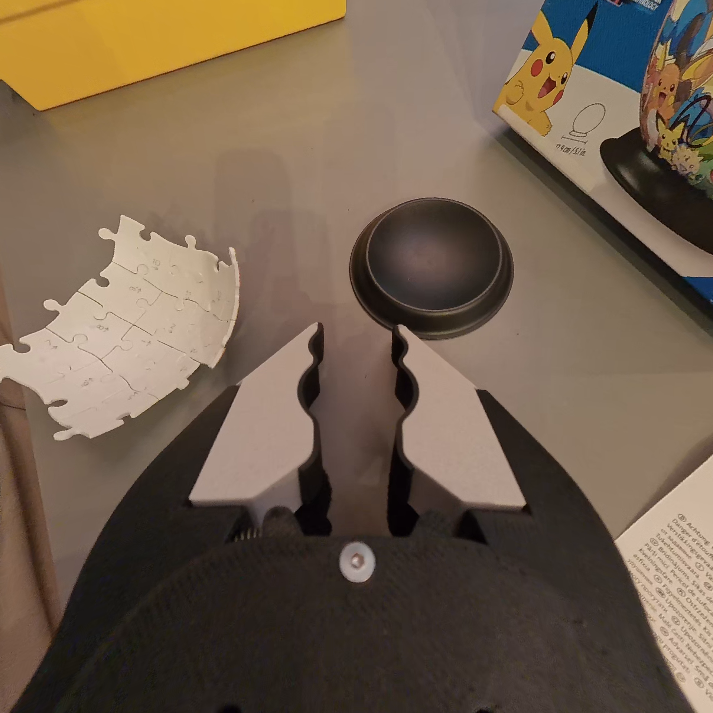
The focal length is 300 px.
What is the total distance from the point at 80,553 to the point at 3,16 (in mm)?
331

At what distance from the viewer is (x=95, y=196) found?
0.693 ft

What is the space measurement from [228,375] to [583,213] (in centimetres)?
22.3

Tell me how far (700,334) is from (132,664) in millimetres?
233

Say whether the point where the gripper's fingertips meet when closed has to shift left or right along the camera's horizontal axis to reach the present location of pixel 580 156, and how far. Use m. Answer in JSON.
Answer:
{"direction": "right", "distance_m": 0.117}

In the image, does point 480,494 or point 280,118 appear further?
point 280,118

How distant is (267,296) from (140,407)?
8.5 cm

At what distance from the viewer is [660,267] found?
0.526 feet

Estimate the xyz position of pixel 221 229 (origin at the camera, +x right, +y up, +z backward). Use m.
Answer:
(-0.087, 0.082, -0.194)

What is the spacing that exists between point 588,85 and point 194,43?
0.918 ft

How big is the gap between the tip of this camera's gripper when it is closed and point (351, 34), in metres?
0.264

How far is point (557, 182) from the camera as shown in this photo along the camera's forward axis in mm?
183

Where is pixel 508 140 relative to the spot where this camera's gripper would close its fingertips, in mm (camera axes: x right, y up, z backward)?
(99, 127, -44)

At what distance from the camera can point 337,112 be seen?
218mm

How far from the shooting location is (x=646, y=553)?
122mm

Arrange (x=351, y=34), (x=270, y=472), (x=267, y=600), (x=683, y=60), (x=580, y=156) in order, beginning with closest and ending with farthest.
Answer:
(x=267, y=600) < (x=270, y=472) < (x=683, y=60) < (x=580, y=156) < (x=351, y=34)

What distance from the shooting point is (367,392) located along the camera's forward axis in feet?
0.504

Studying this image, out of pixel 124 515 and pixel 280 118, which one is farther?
pixel 280 118

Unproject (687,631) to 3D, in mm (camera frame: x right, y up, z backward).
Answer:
(125, -104, -113)

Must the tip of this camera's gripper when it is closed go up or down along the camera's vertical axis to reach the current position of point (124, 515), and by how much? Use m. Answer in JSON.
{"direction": "down", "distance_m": 0.046}

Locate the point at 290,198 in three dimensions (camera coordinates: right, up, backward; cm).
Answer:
(-4.3, 10.4, -19.7)

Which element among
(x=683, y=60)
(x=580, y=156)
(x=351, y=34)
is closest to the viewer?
(x=683, y=60)

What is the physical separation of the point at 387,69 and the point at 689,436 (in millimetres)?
298

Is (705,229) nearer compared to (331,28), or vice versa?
(705,229)

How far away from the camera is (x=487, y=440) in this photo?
76 mm

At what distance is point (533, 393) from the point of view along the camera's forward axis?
0.146m

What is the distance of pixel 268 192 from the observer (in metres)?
0.200
